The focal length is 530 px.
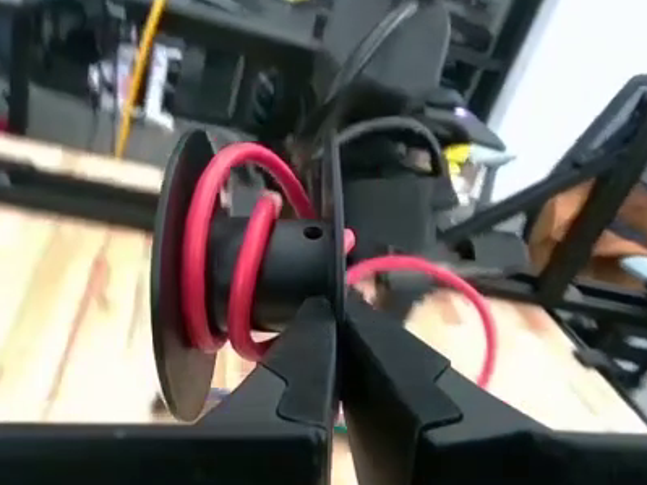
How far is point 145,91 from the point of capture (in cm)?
300.2

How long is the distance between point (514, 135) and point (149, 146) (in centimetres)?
223.2

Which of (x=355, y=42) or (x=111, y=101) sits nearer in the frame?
(x=355, y=42)

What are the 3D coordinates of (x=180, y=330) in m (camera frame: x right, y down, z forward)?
(-0.031, 0.019, 0.110)

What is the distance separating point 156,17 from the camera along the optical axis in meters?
0.839

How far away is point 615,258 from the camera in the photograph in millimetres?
1254

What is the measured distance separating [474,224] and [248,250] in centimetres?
58.4

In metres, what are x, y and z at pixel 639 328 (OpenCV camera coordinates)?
(0.451, 0.123, 0.798)

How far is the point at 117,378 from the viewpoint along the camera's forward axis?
0.394m

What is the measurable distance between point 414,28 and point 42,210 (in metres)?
0.458

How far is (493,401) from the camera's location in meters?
0.065

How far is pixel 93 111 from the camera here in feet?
9.446

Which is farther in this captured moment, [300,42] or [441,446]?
[300,42]

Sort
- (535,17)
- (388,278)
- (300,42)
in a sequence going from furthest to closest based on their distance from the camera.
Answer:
(535,17)
(300,42)
(388,278)

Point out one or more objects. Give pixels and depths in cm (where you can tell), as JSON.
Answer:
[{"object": "small black spool", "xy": [294, 270], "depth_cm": 11.6}, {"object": "red wire", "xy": [197, 260]}]

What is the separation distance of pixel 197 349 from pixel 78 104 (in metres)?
3.224

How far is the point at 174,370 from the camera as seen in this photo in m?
0.106

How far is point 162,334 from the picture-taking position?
10.1 centimetres
